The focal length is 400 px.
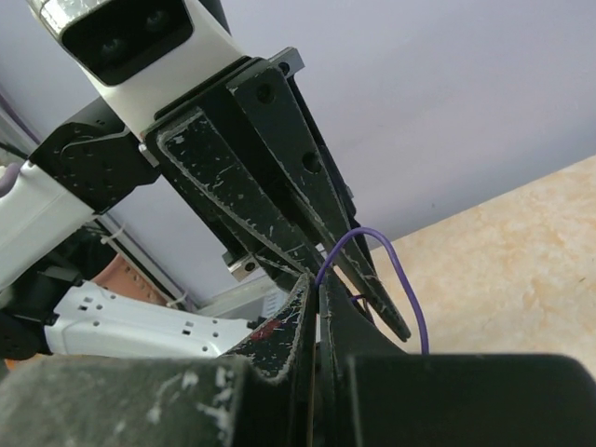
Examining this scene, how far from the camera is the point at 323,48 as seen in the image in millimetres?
559

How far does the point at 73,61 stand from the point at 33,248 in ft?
1.17

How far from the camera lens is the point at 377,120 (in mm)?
614

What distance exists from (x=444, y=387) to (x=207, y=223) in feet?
0.57

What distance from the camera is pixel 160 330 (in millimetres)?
422

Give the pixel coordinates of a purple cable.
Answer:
(371,230)

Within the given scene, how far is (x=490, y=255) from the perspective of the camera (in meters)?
0.55

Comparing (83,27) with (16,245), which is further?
(16,245)

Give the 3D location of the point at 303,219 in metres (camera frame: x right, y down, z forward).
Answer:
(0.003, -0.002, 0.173)

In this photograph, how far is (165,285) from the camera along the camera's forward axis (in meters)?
0.77

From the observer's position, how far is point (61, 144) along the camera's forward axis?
10.65 inches

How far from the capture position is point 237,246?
21.6 cm

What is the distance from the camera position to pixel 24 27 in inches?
22.24

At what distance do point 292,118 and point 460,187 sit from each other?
58.5 cm

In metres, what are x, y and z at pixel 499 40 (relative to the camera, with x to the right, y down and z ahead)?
(0.286, -0.260, 0.546)

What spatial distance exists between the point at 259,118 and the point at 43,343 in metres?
0.38

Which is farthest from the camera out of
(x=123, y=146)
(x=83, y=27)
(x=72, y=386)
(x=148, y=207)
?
(x=148, y=207)

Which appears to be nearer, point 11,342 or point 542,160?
point 11,342
